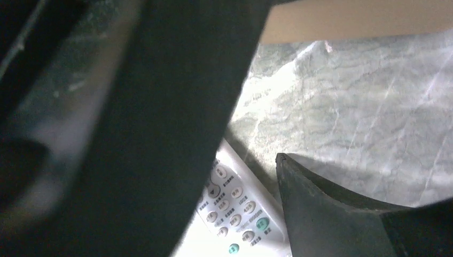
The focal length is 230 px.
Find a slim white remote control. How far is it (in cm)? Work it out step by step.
Pixel: (240, 211)
Endpoints: (214, 233), (266, 189)
Size in the image = √((266 - 214)² + (233 - 189)²) = 68 px
Physical size ≈ 4.6 cm
Distance from the camera = focal length × physical size / size in the image = 230 × 4.6 / 68 = 15.6 cm
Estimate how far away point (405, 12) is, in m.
0.106
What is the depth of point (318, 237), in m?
0.076
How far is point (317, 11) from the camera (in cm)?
11.5
